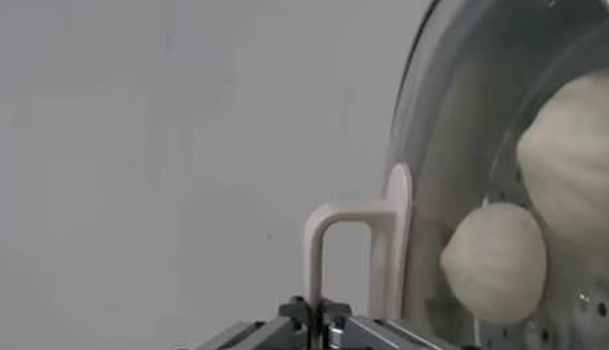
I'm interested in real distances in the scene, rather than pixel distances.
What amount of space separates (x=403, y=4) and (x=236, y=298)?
416mm

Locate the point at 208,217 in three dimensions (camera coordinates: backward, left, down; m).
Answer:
(-0.551, 0.123, 0.054)

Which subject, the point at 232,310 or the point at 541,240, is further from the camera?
the point at 232,310

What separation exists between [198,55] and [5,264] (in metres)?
0.37

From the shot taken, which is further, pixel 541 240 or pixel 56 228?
pixel 56 228

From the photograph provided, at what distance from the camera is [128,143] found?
21.20 inches

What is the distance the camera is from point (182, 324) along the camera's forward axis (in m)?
0.57

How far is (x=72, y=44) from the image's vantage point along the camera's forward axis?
1.719ft

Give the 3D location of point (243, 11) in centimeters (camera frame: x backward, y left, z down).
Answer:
(-52.4, 7.1, -19.0)

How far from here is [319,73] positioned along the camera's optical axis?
0.54 meters

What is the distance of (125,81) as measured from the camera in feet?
1.74

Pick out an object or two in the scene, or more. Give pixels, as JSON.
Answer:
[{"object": "round glass lid", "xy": [466, 116]}]

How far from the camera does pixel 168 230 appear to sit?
0.55 m

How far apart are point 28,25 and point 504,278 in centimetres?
57.0

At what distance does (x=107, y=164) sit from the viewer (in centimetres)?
54.1

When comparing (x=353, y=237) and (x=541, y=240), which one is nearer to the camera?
(x=541, y=240)

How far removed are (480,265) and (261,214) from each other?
1.066 feet

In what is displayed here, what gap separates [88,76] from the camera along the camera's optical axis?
529 millimetres
